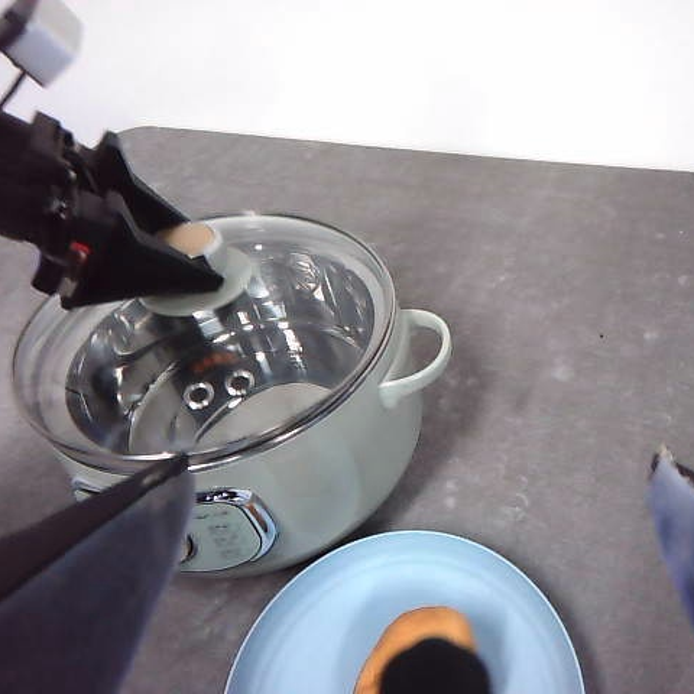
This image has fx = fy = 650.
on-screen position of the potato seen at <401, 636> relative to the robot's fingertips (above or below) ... Below
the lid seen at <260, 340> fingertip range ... 419mm
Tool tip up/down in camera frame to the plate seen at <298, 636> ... Down
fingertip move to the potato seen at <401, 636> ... Left by 11mm, down by 197mm and forward by 152mm
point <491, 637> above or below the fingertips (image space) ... Below
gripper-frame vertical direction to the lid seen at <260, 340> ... Down
